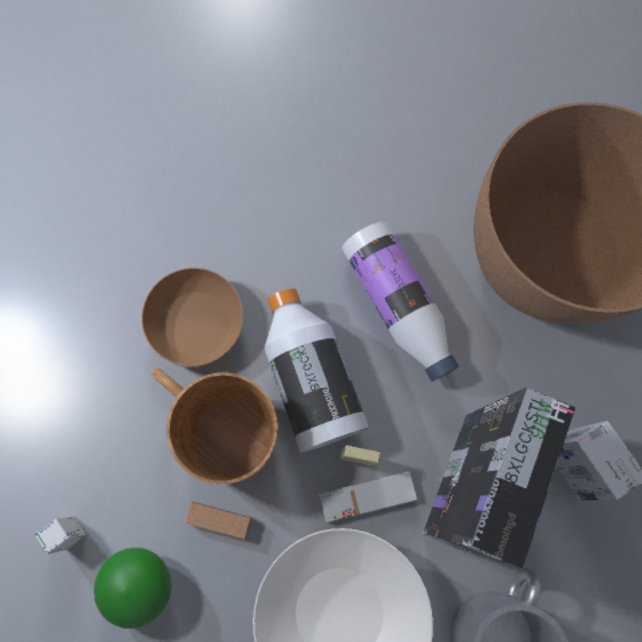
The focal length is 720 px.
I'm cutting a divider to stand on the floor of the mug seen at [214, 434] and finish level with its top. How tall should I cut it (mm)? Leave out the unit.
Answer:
99
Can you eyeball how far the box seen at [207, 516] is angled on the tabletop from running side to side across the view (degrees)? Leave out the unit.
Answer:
14
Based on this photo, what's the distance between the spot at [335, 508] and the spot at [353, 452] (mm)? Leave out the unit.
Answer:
69
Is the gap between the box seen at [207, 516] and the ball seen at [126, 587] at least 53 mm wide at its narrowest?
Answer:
nope
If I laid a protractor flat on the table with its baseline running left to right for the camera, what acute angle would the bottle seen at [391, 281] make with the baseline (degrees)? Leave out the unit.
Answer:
62
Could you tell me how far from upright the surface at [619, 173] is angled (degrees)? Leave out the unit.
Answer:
13
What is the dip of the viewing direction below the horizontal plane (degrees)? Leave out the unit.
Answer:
76
